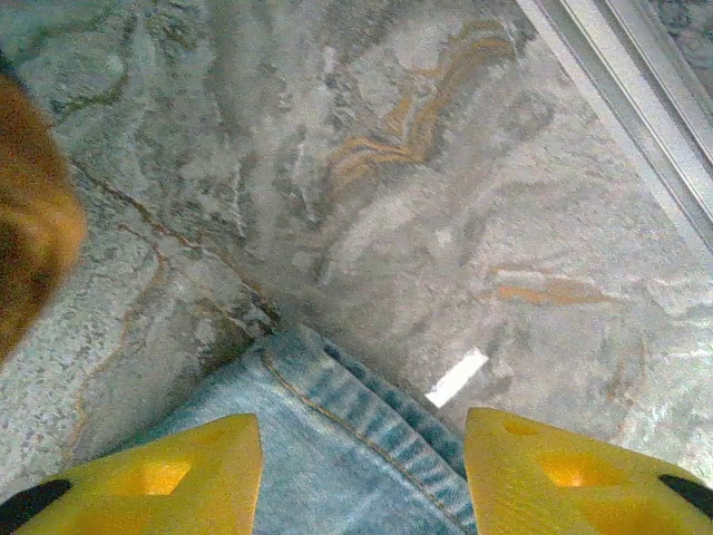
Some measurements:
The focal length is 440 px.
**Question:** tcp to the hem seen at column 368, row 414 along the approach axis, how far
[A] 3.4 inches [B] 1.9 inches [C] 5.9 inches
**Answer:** [B]

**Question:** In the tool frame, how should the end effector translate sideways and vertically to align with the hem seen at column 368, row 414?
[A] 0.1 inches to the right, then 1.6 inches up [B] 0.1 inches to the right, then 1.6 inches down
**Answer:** [B]

